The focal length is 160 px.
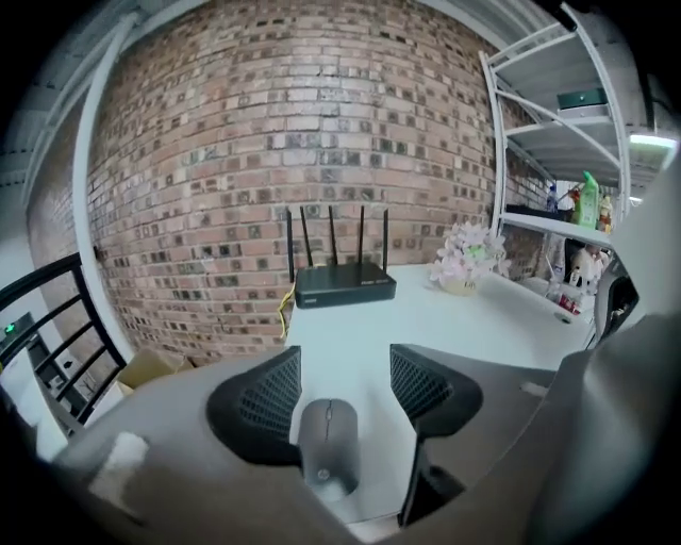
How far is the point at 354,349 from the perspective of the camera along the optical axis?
0.810 feet

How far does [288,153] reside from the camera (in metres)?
0.45

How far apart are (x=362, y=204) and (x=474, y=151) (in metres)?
0.62

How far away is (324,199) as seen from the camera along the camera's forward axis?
522 mm

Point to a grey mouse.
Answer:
[328, 448]

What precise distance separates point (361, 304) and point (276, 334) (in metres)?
0.50

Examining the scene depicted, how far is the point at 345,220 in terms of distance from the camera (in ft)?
1.82

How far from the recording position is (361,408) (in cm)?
15.5

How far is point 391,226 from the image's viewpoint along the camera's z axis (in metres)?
0.59

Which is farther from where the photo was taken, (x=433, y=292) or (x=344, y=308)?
(x=433, y=292)

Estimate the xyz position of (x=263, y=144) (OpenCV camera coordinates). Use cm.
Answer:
(-26.7, -41.3, 42.7)

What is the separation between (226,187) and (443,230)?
865mm

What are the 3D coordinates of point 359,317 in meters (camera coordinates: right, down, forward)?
(0.033, 0.105, 0.328)

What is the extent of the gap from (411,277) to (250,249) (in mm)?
579

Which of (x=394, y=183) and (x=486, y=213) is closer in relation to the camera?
(x=394, y=183)

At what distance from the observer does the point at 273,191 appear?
486 millimetres

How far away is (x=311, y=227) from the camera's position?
0.55 m

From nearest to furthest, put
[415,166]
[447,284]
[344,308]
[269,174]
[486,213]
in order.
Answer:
1. [344,308]
2. [447,284]
3. [269,174]
4. [415,166]
5. [486,213]
